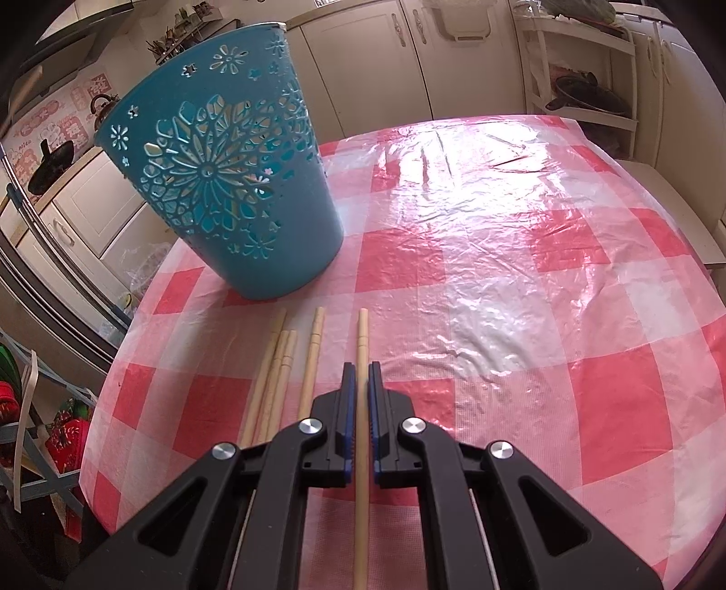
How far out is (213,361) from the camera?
16.7 centimetres

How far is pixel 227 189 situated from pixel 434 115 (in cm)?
103.3

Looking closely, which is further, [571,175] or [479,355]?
[571,175]

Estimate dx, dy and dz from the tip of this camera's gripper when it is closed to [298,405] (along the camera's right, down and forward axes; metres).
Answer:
(-0.034, 0.015, 0.003)

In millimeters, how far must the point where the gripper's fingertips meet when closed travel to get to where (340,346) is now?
26

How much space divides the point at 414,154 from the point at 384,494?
285 millimetres

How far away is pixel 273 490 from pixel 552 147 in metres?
0.332

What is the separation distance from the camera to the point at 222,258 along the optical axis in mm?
152

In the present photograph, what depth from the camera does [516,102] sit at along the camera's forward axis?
2.289ft

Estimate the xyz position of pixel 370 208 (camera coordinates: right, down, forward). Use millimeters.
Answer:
(5, -76, 216)

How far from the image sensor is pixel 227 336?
0.177 m

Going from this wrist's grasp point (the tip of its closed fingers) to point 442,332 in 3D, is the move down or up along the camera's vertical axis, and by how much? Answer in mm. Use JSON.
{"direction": "up", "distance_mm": 22}

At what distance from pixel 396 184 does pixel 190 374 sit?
22.4 cm

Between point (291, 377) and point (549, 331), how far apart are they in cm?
13.4

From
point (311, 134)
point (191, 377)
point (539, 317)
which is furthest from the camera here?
point (191, 377)

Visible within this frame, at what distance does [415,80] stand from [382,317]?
1013mm

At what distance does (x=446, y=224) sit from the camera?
179 millimetres

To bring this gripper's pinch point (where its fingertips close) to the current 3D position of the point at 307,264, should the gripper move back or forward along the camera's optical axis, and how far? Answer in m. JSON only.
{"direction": "forward", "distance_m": 0.046}

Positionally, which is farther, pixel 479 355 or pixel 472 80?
pixel 472 80

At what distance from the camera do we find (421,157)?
24.7 centimetres

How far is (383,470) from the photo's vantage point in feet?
0.217

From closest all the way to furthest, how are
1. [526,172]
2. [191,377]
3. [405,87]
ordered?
[191,377] < [526,172] < [405,87]

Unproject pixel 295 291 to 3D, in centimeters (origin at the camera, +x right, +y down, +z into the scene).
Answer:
(-4.6, -0.8, 18.4)

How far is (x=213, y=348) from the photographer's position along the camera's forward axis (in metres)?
0.174

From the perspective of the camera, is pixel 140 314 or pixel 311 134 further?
pixel 140 314

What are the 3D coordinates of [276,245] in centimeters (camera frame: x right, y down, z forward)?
(-5.0, -3.4, 15.4)

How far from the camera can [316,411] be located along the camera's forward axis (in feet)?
0.298
